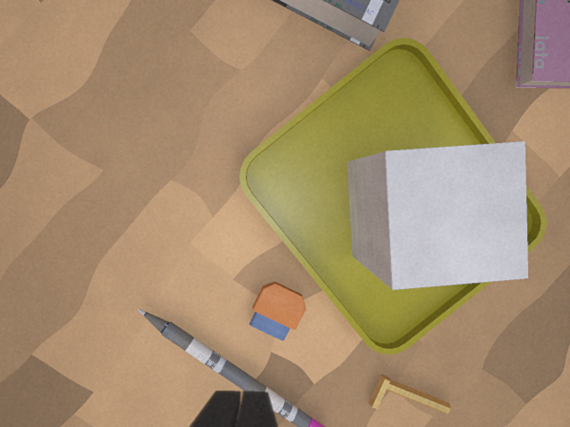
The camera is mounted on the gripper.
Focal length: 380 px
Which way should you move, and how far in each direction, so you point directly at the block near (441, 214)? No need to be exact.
8 cm right, then 5 cm up.
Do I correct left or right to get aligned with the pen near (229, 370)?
Left.
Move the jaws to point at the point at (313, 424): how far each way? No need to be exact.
3 cm right, then 9 cm down.
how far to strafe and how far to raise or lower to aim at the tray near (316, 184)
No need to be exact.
3 cm right, then 6 cm up.
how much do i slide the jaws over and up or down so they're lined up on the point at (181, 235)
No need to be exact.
5 cm left, then 3 cm up.
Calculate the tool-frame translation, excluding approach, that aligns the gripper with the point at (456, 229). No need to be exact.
9 cm right, then 4 cm up.
